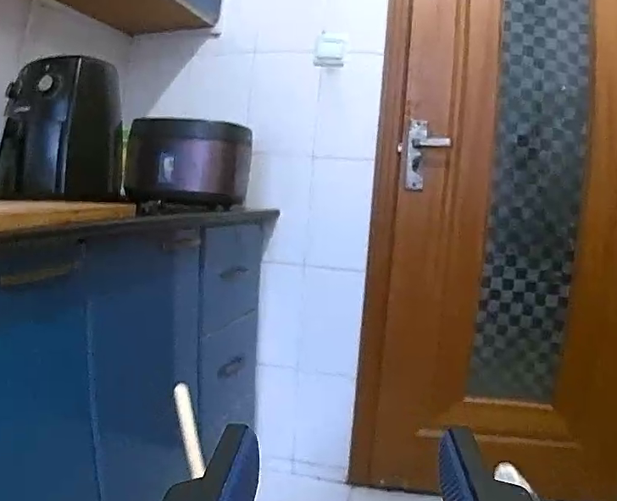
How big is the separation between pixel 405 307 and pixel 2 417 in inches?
41.24

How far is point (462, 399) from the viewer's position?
4.443ft

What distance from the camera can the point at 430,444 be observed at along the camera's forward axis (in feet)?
4.520

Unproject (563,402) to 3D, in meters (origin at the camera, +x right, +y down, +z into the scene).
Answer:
(0.705, 0.414, 1.285)

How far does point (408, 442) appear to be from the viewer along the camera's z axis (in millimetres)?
1395

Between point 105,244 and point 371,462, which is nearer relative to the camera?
point 105,244

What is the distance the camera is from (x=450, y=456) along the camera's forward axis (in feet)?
0.322

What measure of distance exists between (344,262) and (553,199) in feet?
1.933

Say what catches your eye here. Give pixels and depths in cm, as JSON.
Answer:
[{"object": "wooden door", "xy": [525, 180], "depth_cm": 127.6}]

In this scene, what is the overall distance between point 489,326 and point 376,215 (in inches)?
16.64

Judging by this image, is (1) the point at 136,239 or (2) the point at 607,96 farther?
(2) the point at 607,96

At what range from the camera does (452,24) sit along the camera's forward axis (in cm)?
127.3

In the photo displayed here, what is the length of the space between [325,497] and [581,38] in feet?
4.896

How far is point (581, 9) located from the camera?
119.2cm

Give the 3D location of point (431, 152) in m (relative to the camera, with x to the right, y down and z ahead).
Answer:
(0.315, -0.257, 1.316)

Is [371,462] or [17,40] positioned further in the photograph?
[371,462]

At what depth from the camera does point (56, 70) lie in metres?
0.852

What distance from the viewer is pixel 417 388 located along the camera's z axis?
137.6 centimetres
